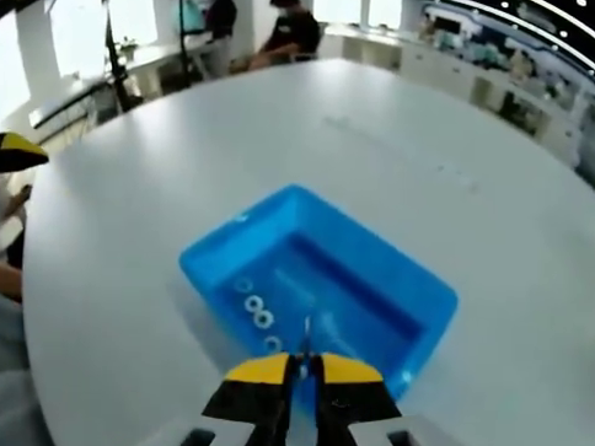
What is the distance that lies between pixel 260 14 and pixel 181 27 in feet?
7.609

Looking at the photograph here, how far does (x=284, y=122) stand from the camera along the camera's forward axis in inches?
17.47

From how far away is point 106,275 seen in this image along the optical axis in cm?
21.5

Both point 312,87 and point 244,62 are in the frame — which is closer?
point 312,87

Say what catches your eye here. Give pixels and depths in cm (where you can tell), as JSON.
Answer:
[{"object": "washers", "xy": [257, 309], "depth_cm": 20.0}, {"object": "tweezers", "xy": [306, 336]}]

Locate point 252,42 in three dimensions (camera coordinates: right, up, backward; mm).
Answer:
(-671, 2659, -3125)

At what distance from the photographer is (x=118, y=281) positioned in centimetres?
21.2

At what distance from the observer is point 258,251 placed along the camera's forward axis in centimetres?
23.3

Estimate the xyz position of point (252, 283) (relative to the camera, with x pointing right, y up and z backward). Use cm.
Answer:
(-3.9, -5.2, -21.7)

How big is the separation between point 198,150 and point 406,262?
0.341 m

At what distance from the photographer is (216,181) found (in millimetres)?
321

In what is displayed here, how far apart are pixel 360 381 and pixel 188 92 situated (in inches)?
29.51

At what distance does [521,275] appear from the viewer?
218 millimetres

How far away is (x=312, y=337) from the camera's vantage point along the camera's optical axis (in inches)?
7.28

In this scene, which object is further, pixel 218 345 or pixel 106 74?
pixel 106 74

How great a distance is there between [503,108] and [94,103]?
518.5 cm

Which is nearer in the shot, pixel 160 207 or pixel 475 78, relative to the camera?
pixel 160 207

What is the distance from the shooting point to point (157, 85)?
2.077 meters
